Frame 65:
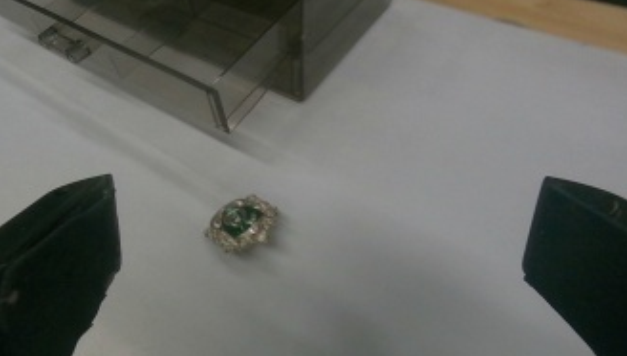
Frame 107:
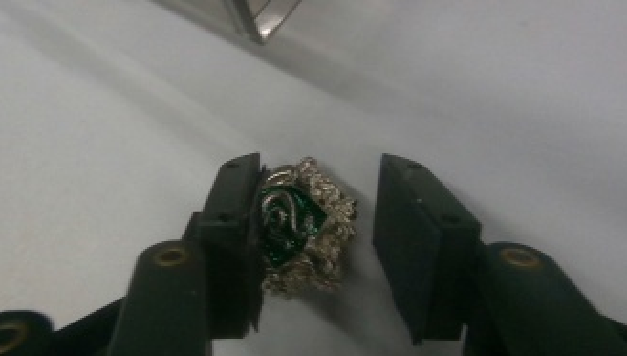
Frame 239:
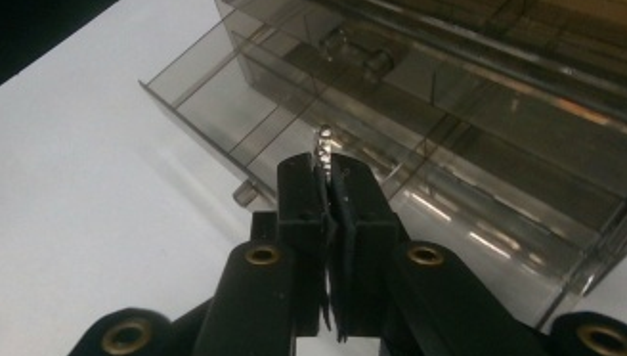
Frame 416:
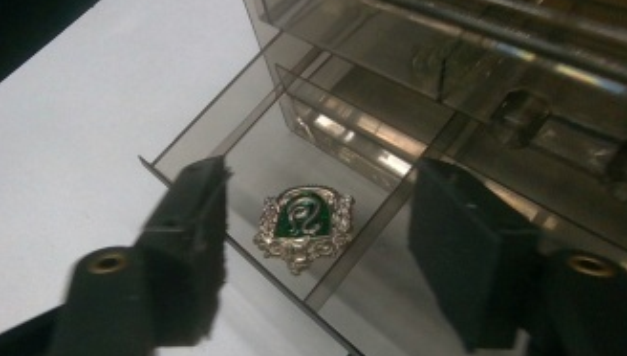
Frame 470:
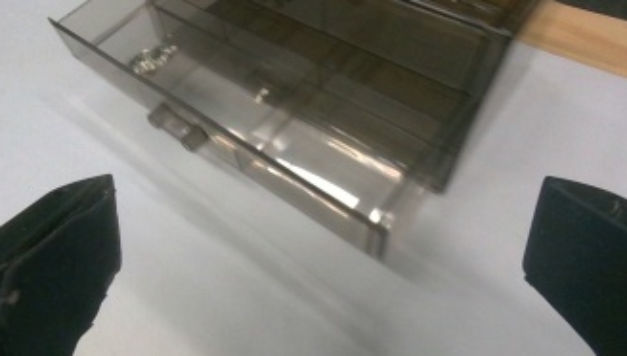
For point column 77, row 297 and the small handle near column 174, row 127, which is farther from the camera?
small handle near column 174, row 127

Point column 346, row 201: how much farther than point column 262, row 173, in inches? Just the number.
1.8

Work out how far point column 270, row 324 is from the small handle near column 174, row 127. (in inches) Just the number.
4.2

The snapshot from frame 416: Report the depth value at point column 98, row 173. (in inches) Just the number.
9.1

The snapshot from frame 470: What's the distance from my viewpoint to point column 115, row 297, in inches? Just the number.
7.9

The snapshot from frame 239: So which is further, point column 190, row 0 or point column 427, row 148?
point column 190, row 0

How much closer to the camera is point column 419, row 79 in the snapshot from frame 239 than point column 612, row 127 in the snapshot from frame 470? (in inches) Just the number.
3.6

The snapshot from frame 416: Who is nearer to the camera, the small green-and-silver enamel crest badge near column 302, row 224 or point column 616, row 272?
point column 616, row 272

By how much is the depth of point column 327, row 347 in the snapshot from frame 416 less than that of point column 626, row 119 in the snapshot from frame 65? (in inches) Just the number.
3.8

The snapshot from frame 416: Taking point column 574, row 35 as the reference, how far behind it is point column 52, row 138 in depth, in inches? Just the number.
6.5

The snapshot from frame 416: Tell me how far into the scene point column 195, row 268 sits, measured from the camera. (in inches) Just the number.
2.8

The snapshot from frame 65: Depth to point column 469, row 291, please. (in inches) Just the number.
7.8

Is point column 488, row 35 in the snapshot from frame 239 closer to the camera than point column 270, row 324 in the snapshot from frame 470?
Yes

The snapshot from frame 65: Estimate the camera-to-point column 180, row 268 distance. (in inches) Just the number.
7.9

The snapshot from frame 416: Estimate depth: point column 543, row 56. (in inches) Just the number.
3.6

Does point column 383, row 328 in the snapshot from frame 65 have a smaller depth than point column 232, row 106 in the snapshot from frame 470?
Yes

